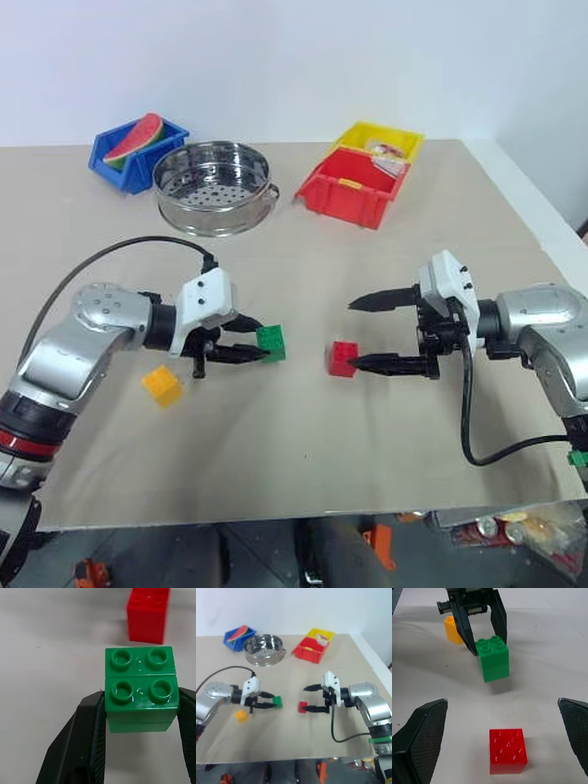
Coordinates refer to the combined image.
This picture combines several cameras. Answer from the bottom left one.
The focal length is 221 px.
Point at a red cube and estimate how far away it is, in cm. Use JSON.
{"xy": [148, 612], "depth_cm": 16.5}
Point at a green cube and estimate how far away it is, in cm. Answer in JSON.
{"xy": [140, 688], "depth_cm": 9.5}
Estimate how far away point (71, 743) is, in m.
0.066
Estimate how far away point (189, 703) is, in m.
0.084
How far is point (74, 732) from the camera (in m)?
0.069
